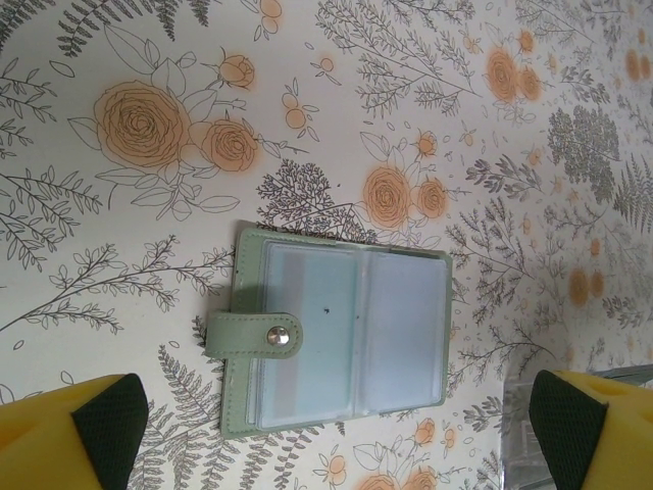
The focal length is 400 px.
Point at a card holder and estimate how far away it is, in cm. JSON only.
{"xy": [361, 310], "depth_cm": 23.5}
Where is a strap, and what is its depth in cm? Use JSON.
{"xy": [237, 336], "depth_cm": 18.1}
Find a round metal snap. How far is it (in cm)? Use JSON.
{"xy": [278, 336], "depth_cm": 18.6}
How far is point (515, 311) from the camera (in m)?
0.333
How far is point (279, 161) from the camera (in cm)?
21.7
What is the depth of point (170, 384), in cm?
18.3
